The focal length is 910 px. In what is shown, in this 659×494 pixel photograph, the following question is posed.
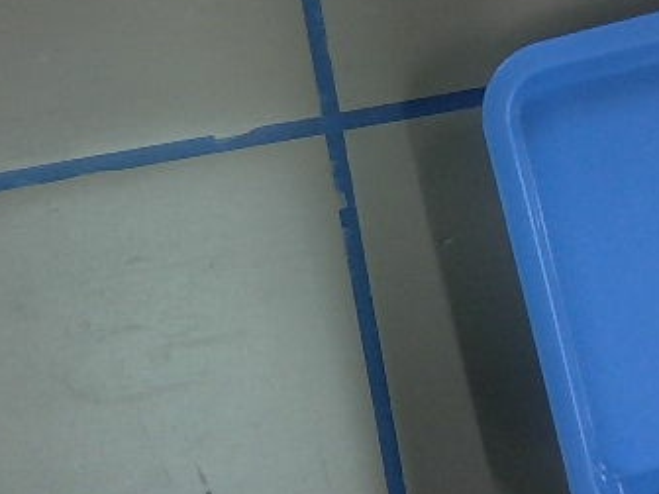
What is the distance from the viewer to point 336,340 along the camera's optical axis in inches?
19.94

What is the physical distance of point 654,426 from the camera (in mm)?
517

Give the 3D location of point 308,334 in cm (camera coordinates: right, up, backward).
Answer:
(-1.2, -4.8, -50.6)

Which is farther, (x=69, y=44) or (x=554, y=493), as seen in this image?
(x=554, y=493)

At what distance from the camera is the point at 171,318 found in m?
0.50

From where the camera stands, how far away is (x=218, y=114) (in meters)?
0.49

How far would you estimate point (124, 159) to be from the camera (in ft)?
1.61

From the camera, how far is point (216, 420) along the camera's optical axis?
51.1cm

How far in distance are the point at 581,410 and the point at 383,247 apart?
0.445 ft

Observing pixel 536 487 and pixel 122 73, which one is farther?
pixel 536 487

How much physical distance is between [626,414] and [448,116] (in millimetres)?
193

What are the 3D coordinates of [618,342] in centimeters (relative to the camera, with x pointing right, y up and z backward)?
(15.9, -5.2, -51.0)

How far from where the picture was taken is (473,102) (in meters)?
0.49

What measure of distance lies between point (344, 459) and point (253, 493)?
0.177 feet

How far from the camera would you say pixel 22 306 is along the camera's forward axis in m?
0.50

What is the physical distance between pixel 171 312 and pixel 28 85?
147 mm

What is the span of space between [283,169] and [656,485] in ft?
0.88

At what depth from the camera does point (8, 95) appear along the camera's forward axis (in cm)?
48.5

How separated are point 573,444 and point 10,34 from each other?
37.0 cm

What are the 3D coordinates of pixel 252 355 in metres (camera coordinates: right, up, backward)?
(-0.043, -0.060, -0.506)
